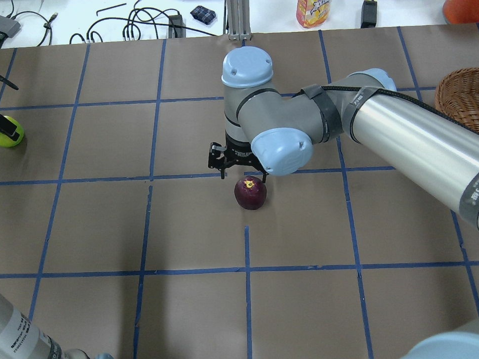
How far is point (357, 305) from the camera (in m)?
0.74
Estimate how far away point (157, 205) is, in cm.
86.4
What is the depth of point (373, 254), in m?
0.78
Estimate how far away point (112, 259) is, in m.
0.81
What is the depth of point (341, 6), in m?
1.22
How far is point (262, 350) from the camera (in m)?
0.71
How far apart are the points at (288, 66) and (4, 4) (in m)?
1.11
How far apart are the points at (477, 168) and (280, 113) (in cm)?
24.1
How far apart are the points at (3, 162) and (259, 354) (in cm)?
82.1
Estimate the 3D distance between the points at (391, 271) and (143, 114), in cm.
74.7
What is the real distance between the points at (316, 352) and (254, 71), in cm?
56.5
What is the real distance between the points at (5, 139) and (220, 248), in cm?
63.1
